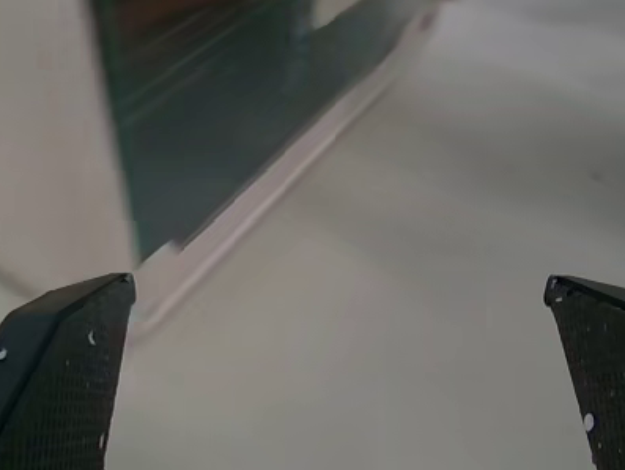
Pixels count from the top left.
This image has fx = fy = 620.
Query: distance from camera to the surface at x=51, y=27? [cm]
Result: The surface at x=51, y=27 sits about 15.7 cm away.
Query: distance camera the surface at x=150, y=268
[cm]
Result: Around 25.0 cm.
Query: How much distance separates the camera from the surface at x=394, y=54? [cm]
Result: Its depth is about 39.4 cm.
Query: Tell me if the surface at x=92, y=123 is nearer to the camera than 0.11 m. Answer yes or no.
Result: No.
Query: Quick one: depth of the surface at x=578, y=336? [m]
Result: 0.095 m from the camera.
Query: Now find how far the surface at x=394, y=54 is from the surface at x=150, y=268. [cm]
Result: roughly 22.5 cm
